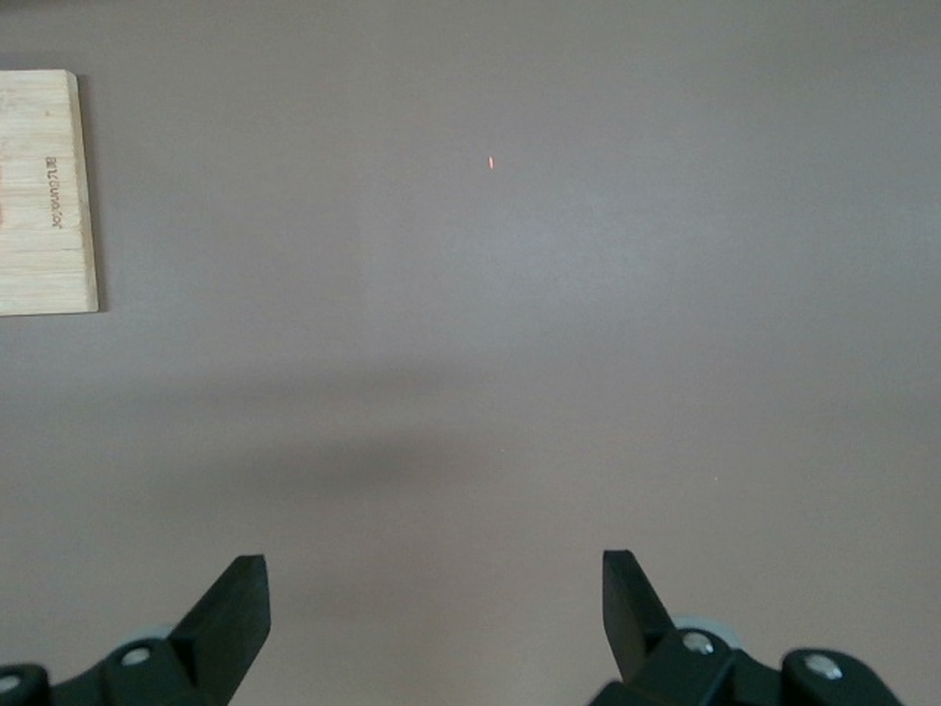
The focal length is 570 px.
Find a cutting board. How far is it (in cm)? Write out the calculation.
Position in the image: (47, 258)
Edge pixels: (49, 71), (49, 312)
Span in pixels = 312 - 71 = 241 px
True span ~ 23.6 cm
Depth = focal length * true span / span in pixels = 570 * 23.6 / 241 = 55.8 cm
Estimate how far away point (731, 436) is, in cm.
61.0
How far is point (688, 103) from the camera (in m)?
0.575
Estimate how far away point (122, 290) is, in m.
0.588
